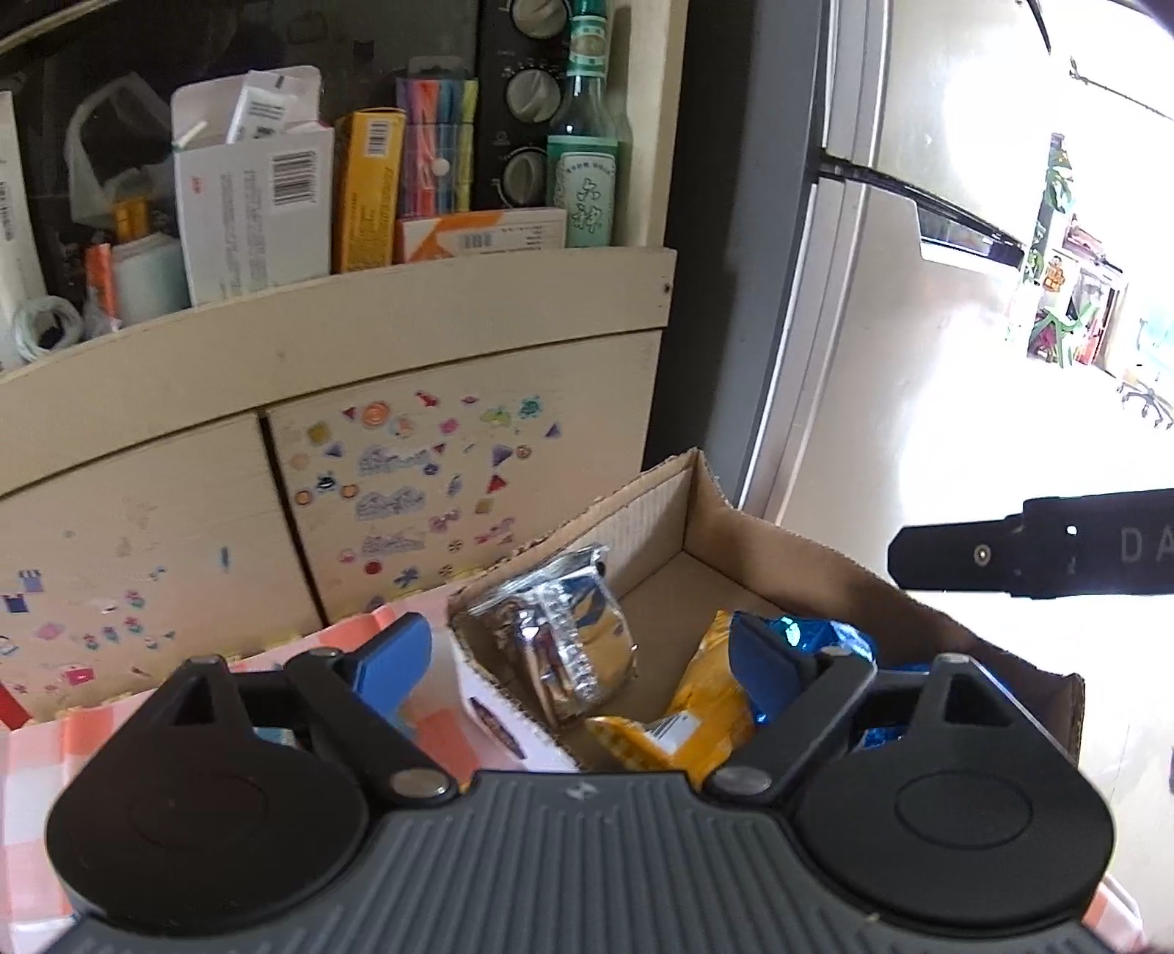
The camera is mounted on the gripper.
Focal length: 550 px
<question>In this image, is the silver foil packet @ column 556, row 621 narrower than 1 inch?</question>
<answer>no</answer>
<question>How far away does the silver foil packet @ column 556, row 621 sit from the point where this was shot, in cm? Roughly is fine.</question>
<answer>approx. 24 centimetres</answer>
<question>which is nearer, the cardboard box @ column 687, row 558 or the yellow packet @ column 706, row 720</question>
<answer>the yellow packet</answer>
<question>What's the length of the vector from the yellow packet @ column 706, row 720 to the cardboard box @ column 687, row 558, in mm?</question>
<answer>approx. 168 millimetres</answer>
